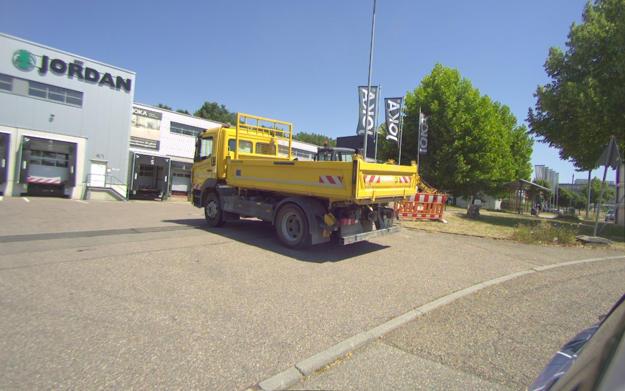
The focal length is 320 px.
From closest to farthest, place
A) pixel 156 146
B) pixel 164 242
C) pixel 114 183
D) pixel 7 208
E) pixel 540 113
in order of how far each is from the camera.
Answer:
1. pixel 164 242
2. pixel 7 208
3. pixel 540 113
4. pixel 114 183
5. pixel 156 146

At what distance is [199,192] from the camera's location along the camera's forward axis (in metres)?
9.92

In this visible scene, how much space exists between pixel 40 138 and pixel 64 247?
25.2 m

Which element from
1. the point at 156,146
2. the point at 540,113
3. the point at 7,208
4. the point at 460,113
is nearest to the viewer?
the point at 7,208

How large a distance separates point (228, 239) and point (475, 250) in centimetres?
578

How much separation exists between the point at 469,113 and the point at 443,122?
5.78 feet

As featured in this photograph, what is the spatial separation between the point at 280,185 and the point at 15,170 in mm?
27317

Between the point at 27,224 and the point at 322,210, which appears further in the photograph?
the point at 27,224

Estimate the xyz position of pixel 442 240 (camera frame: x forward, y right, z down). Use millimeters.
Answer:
(8426, 3505, 1236)

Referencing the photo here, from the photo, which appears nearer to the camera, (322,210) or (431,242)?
(322,210)

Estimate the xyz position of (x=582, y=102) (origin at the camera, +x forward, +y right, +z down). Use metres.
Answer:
(11.63, 9.87, -3.09)

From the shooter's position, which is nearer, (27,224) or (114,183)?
(27,224)

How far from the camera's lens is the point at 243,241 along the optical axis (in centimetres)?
719

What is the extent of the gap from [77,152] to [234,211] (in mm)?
25009

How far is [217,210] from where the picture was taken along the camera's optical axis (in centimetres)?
887

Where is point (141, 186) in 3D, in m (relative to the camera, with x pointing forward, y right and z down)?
(32.41, -16.73, -0.51)

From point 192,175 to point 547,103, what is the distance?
47.6 ft

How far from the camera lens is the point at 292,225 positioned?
7.09 meters

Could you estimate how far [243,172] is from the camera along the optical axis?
7.92 meters

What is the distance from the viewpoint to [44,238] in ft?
20.6

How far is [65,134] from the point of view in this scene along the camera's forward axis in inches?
1026

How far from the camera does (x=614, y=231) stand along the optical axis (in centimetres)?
1083

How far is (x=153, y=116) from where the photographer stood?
116 feet
